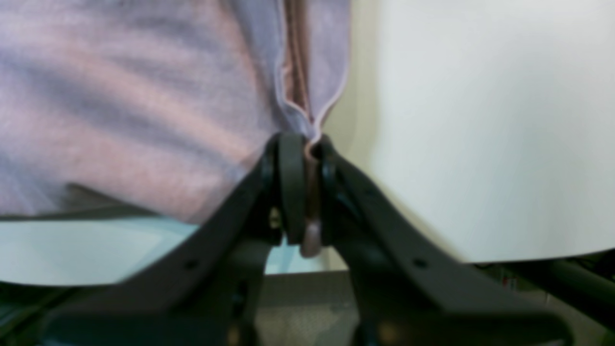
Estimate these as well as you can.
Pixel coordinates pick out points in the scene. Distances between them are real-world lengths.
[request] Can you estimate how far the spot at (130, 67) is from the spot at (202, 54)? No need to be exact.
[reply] ~3 cm
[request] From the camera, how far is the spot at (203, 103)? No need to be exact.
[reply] Approximately 11 cm.
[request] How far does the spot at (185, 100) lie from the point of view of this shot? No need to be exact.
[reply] It's about 11 cm away.
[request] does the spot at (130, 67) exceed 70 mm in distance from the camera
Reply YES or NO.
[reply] YES
